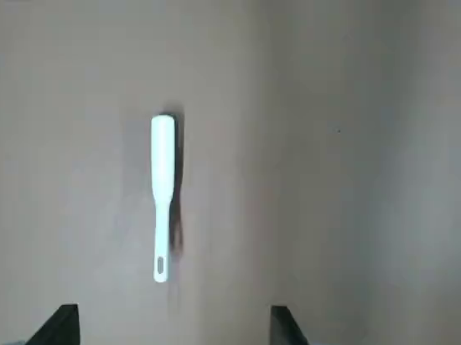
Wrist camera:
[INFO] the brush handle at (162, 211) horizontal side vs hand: Left
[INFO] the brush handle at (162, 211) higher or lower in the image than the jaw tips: Higher
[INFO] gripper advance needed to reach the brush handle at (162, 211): 40 cm
